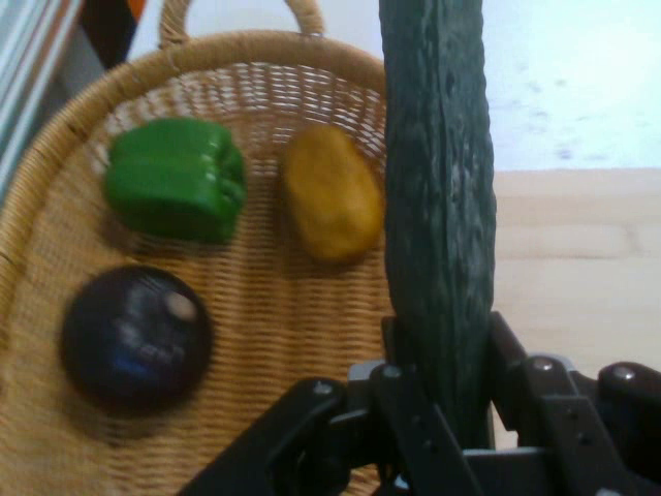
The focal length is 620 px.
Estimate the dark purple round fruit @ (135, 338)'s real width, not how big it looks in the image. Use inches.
Somewhere near 3.0 in.
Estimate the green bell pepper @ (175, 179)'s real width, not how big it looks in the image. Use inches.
Somewhere near 3.3 in.
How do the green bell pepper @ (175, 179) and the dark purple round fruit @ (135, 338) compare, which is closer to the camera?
The nearer one is the dark purple round fruit.
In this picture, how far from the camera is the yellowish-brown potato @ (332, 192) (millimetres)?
About 369 mm.
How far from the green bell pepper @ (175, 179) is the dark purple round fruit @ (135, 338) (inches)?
Best guess: 4.0 in.
